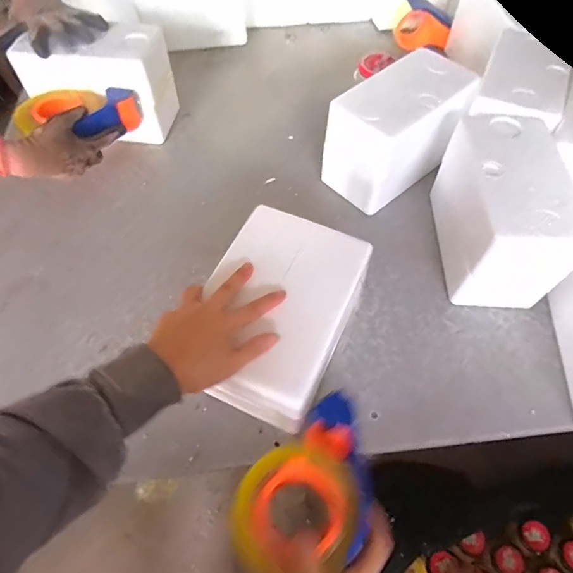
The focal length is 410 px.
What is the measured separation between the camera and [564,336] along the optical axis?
0.537 m

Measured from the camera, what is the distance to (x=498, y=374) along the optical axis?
53.5cm

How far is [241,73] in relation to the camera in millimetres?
884

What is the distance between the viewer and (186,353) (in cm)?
38.7

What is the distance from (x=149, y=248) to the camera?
649mm

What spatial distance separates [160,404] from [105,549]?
1.069 meters

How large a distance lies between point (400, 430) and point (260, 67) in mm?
780

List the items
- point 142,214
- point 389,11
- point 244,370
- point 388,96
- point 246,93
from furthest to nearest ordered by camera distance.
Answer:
point 389,11
point 246,93
point 142,214
point 388,96
point 244,370

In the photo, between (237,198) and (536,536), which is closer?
(237,198)

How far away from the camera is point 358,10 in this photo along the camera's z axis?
38.21 inches

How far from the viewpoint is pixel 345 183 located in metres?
0.663

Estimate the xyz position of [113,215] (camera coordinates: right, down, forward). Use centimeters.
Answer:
(-28.1, -11.5, 67.2)

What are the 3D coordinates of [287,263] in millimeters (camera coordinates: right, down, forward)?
(1, -27, 478)

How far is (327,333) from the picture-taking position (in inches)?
17.22

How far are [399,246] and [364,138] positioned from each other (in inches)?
6.72

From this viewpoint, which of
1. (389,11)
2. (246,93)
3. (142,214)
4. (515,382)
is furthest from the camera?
(389,11)

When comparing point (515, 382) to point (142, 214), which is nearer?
point (515, 382)

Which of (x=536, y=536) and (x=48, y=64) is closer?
(x=48, y=64)

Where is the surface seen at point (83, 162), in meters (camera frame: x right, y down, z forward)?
(-0.311, -0.189, 0.634)

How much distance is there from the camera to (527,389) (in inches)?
20.58

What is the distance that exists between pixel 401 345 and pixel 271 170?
1.247 feet

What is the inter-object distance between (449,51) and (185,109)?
58.4 centimetres

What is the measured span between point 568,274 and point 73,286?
667mm
